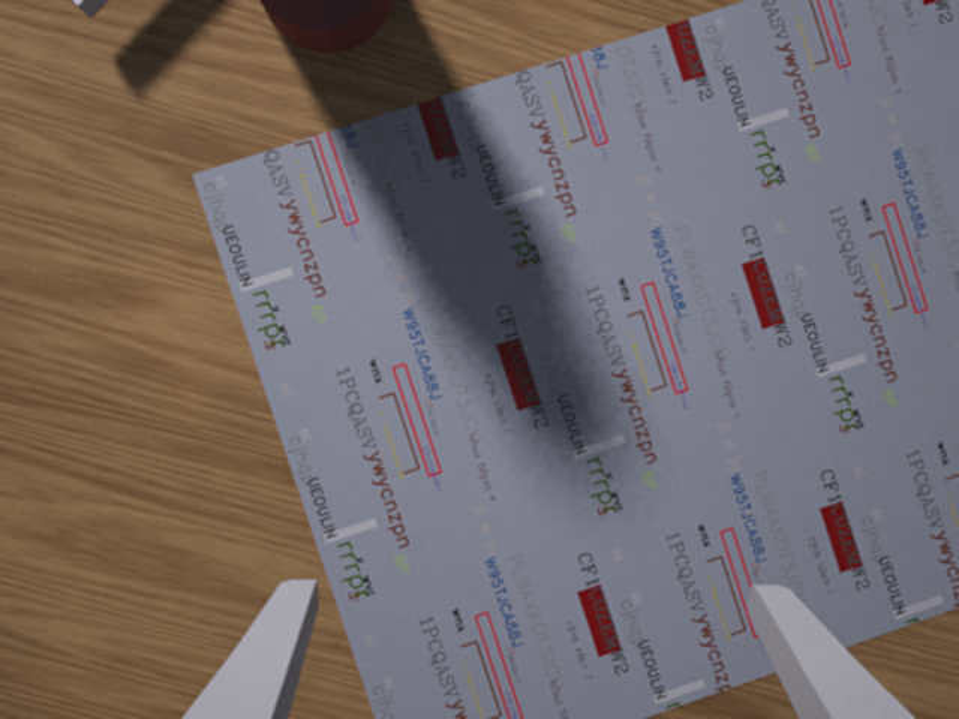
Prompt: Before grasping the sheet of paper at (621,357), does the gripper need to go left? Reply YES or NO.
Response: NO

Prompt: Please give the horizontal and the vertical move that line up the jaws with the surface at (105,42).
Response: 12.2 centimetres left, 7.6 centimetres up

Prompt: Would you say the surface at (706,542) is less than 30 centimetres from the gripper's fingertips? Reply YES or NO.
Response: YES

